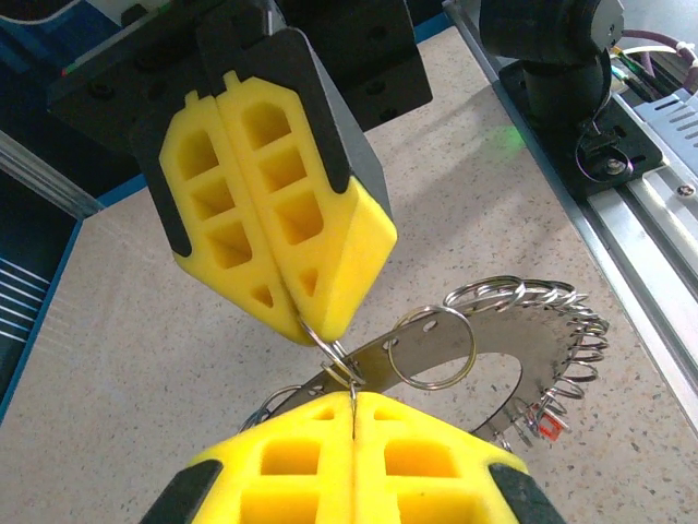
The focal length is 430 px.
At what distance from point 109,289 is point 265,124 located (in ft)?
1.951

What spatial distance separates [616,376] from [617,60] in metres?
0.310

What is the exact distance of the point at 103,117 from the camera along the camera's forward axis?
12.2 centimetres

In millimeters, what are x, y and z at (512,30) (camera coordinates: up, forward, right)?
(172, 312, 121)

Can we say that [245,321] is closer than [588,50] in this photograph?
No

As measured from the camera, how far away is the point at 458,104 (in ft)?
1.557

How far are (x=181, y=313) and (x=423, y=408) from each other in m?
0.316

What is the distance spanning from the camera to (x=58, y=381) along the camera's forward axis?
1.757 feet

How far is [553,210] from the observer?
0.350m

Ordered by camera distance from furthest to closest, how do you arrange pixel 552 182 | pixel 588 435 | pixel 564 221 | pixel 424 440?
pixel 552 182
pixel 564 221
pixel 588 435
pixel 424 440

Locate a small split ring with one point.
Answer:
[329,347]

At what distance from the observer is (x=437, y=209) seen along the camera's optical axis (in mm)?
407

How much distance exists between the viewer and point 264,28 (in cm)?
9.7

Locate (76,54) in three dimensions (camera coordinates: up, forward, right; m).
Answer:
(0.302, 0.611, -0.396)

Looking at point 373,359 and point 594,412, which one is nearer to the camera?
point 373,359

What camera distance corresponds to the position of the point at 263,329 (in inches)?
16.74

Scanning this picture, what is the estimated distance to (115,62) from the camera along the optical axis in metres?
0.109

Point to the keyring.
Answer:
(513, 361)

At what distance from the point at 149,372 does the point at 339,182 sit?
0.455m
